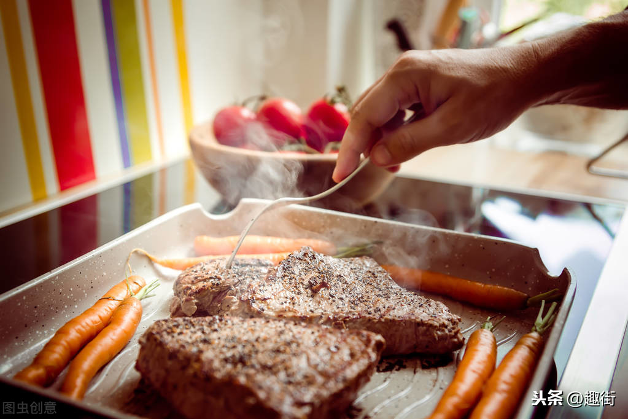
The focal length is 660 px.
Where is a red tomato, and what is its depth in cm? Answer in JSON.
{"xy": [325, 123], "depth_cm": 61.8}
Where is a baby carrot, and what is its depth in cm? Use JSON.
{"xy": [466, 289], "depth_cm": 44.0}
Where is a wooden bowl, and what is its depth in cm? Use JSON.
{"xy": [280, 172], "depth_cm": 54.8}
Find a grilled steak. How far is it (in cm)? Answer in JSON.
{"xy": [328, 300], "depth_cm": 40.0}
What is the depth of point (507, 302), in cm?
42.5
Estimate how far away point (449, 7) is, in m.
0.85
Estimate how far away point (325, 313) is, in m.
0.39
